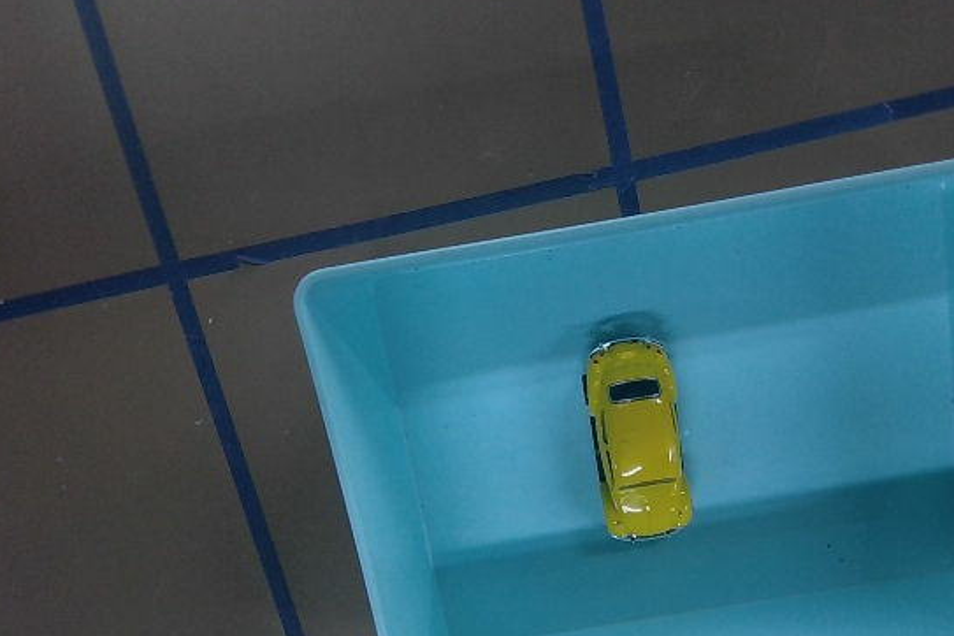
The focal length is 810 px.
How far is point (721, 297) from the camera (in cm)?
43.0
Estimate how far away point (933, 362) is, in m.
0.440
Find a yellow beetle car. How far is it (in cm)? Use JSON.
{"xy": [629, 378], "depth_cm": 41.4}
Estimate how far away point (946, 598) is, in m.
0.443
